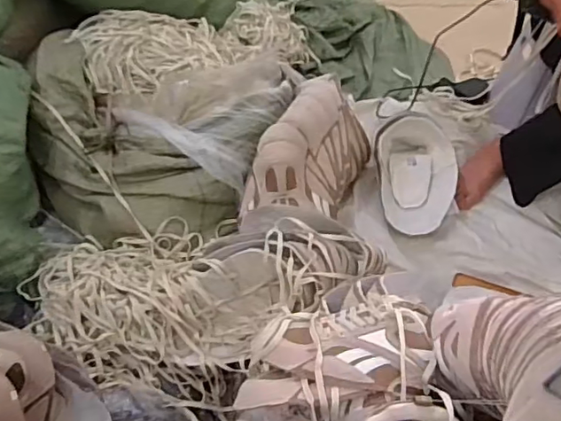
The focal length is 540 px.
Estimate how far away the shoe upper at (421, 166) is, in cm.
113.1
